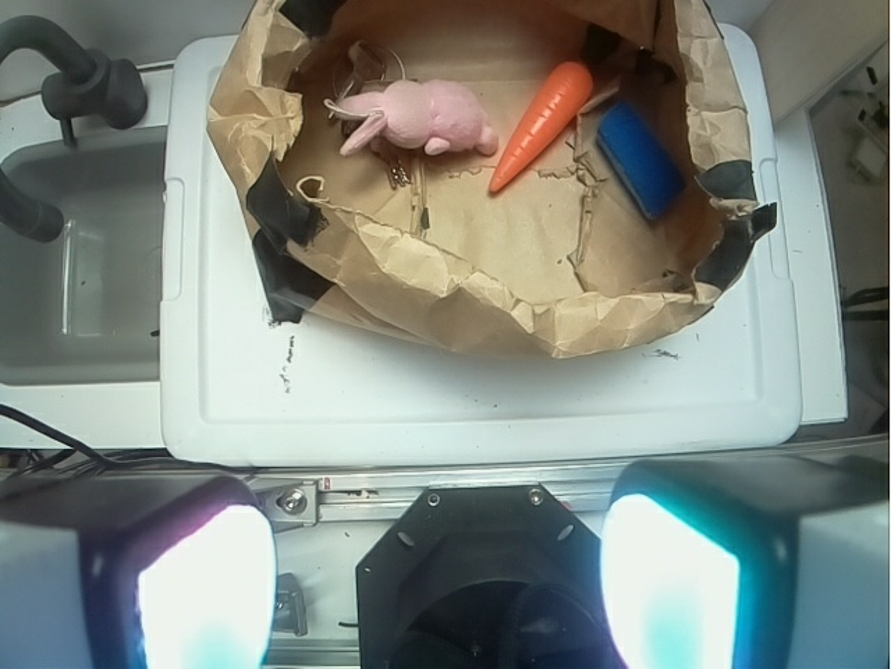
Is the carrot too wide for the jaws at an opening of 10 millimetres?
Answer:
yes
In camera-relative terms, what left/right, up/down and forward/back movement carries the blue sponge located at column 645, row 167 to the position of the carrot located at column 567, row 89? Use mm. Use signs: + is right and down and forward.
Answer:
(-48, -49, 1)
